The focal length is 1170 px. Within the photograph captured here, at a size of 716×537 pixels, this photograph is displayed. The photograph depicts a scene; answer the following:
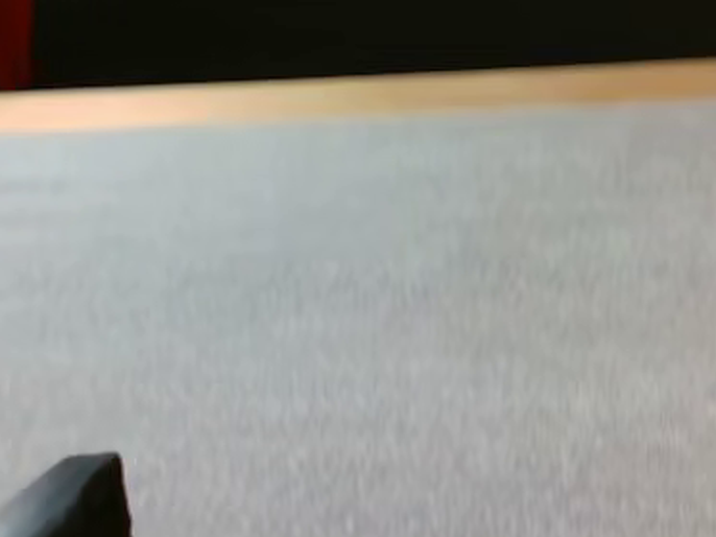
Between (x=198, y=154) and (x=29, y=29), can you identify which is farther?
(x=29, y=29)

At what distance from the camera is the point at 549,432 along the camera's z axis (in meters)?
0.524

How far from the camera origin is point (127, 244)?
0.718 m

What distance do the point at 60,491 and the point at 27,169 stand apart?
75.5 centimetres

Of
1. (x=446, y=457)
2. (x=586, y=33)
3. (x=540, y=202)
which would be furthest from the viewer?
(x=586, y=33)

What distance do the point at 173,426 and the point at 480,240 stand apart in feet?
0.662

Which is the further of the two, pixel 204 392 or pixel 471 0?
pixel 471 0

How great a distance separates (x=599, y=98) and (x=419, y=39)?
466 mm

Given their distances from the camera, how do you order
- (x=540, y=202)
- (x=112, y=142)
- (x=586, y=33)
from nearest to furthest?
1. (x=540, y=202)
2. (x=112, y=142)
3. (x=586, y=33)

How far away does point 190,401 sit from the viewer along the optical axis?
0.586 m

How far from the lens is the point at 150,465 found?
1.818 ft

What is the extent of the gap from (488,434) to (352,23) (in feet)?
2.483

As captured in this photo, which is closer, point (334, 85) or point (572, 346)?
point (572, 346)

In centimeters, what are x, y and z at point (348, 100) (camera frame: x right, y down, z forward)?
(-0.7, -11.8, 81.9)

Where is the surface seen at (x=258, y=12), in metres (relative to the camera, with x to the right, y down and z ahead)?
(-0.104, -0.268, 1.227)

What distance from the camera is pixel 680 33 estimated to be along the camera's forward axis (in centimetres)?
113.9

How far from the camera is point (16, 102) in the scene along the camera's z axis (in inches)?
35.72

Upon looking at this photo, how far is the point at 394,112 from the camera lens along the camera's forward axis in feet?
2.611

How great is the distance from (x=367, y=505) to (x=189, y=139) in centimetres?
38.2

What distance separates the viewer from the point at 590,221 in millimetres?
654

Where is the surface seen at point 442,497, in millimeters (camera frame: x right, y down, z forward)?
(36, 99, 504)

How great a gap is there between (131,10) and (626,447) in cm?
91.3

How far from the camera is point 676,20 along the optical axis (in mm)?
1135
